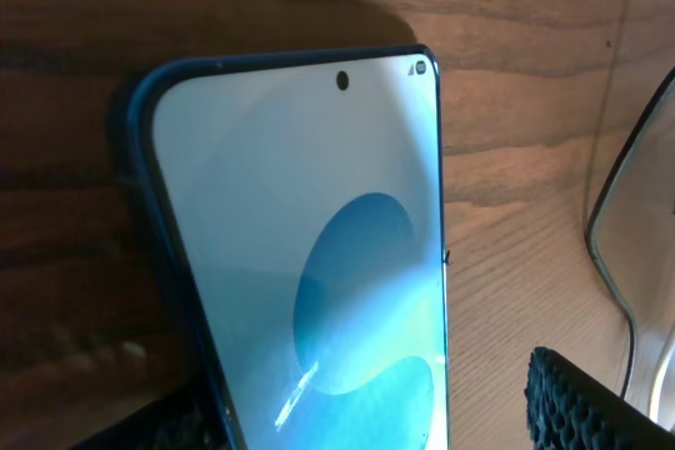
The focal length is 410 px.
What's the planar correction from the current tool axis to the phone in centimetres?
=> 2 centimetres to the left, then 5 centimetres up
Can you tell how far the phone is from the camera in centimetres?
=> ~7 centimetres
